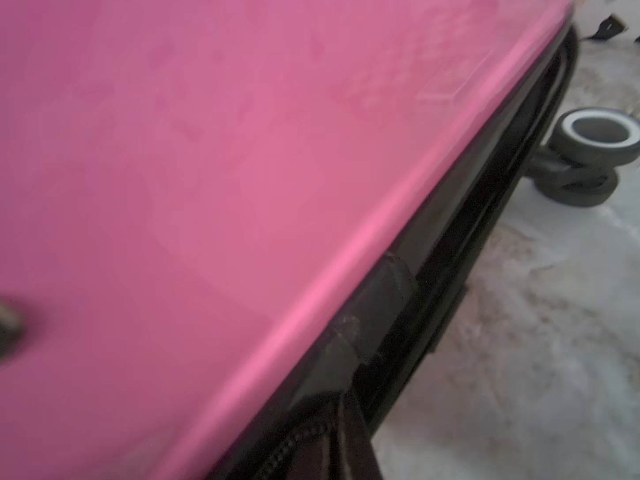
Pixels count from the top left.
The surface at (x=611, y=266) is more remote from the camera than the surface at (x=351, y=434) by 13 centimeters.
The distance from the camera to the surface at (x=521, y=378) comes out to 19 centimeters.
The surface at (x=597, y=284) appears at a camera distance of 20 centimeters.
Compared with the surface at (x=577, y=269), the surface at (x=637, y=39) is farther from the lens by 11 centimeters.
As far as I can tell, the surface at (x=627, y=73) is 28 centimeters from the camera.
